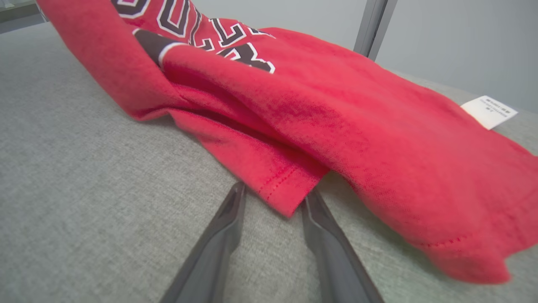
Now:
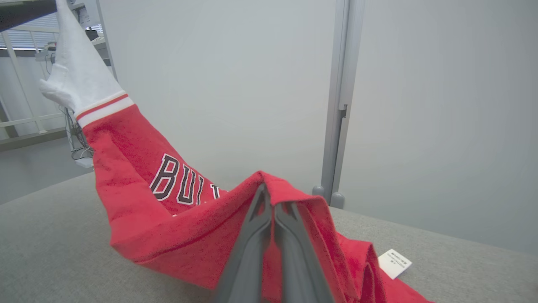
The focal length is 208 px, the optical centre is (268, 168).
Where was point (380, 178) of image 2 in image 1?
[425, 60]
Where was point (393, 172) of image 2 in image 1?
[446, 52]
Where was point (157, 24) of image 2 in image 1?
out of view
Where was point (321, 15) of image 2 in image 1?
out of view
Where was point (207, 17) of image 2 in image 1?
out of view
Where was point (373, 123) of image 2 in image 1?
out of view
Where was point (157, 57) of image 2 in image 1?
out of view
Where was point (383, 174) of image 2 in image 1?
[432, 54]
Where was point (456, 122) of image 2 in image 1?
out of view
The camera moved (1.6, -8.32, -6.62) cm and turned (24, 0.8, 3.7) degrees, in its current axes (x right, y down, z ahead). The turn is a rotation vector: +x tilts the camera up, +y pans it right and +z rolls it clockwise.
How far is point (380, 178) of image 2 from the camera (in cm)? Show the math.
Same point in image 1: (425, 60)
Lens distortion: too large to triangulate
Estimated depth: about 56.6 cm
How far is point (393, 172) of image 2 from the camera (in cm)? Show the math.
Same point in image 1: (446, 52)
Lens distortion: too large to triangulate
Estimated depth: about 54.2 cm
